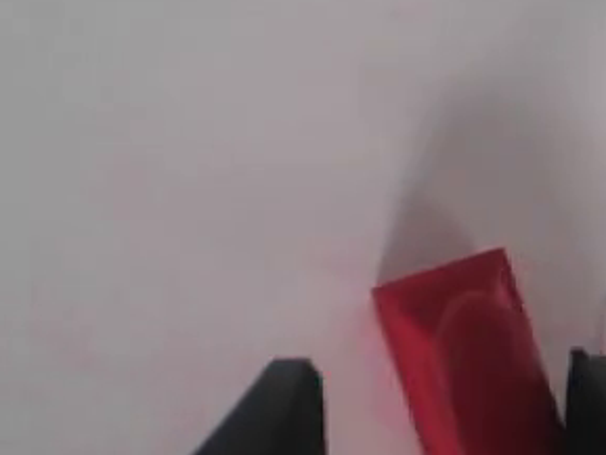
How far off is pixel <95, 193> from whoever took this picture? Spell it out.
Seventeen centimetres.

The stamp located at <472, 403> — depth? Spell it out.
Thirteen centimetres.

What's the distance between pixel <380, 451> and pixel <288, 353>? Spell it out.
Two centimetres.

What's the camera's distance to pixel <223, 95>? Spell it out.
Seventeen centimetres.

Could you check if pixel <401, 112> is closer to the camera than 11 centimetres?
No.

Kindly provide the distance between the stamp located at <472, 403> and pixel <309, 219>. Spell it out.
Five centimetres.

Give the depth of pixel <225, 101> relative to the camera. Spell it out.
Seventeen centimetres.

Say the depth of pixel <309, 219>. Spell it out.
Seventeen centimetres.

